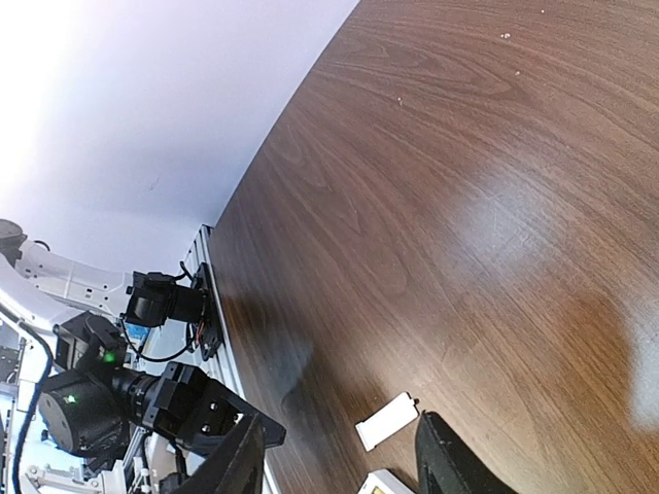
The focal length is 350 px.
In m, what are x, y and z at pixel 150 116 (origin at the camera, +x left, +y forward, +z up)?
(0.340, 0.556, 0.237)

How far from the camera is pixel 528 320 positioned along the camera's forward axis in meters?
0.207

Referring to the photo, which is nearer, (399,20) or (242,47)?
(399,20)

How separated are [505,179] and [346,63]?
0.346 m

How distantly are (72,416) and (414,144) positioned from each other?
400 millimetres

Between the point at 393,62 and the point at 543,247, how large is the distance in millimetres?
304

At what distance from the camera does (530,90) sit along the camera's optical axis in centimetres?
24.5

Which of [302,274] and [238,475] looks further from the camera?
[302,274]

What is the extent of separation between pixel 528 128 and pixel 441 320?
0.170 meters

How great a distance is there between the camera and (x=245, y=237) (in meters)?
0.555

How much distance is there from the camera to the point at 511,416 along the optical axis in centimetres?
19.4

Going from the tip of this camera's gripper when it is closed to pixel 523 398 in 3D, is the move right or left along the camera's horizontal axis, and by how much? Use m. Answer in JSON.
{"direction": "right", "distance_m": 0.123}

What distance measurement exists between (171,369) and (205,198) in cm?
50.8

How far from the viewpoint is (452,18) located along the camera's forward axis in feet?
1.107

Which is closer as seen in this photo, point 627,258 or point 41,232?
point 627,258

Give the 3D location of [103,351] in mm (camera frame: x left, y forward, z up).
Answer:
(234, 290, -108)

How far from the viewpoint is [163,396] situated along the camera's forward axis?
0.795 feet

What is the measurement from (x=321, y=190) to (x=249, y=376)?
263 mm

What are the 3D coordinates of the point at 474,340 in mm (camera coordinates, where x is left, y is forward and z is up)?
(-101, 234, -69)

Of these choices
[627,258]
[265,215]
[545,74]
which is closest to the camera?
[627,258]

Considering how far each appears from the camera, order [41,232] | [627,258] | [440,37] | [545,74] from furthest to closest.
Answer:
[41,232], [440,37], [545,74], [627,258]

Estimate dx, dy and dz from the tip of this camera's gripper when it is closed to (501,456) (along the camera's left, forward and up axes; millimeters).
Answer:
(-111, 95, -88)

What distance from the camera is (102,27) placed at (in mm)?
422

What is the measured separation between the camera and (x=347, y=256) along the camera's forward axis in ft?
1.187

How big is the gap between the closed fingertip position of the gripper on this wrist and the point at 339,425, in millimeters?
239

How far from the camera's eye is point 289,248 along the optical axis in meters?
0.448

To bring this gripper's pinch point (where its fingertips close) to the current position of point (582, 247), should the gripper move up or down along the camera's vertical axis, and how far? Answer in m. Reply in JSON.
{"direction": "up", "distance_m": 0.053}
